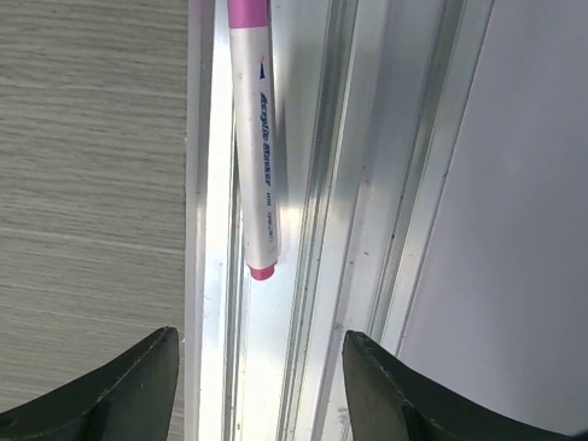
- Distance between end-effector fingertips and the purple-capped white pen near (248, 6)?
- 10.2 cm
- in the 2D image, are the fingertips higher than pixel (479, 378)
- yes
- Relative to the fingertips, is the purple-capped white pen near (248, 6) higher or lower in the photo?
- higher
